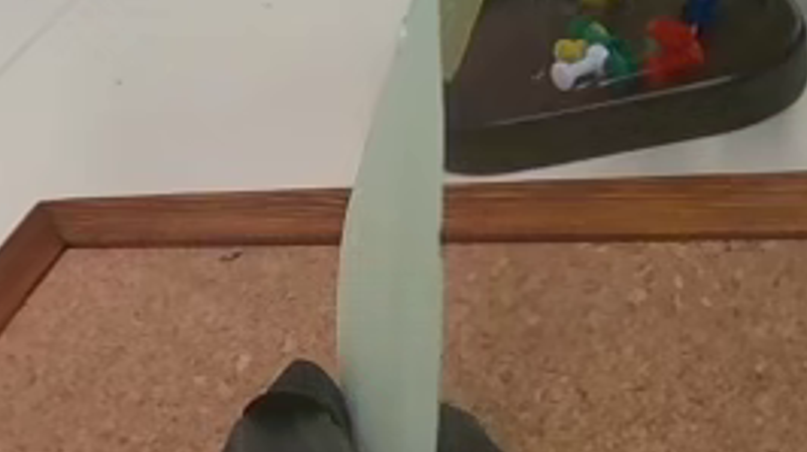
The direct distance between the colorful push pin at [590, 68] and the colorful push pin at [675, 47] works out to 19 millimeters.
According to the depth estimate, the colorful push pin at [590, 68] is 275 millimeters from the camera.
